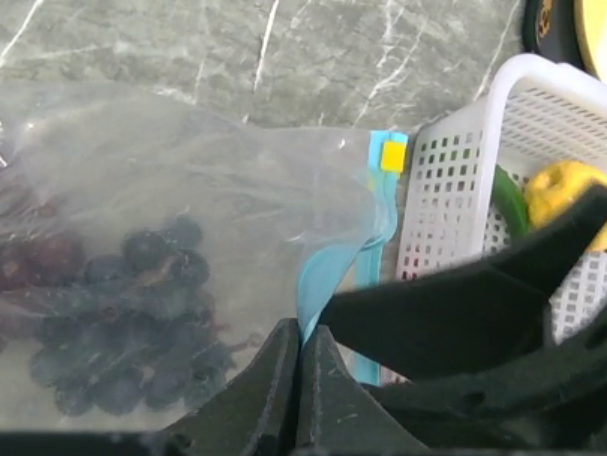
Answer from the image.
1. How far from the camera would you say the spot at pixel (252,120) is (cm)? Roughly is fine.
The camera is 37 cm from the spot at pixel (252,120).
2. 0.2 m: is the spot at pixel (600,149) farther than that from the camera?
Yes
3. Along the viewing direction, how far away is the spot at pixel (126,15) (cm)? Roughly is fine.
Roughly 33 cm from the viewpoint.
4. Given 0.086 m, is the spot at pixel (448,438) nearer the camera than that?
No
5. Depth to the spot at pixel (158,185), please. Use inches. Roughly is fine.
It's roughly 13 in from the lens.
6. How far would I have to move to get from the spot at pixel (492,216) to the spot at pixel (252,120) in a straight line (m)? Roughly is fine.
They're about 0.24 m apart.
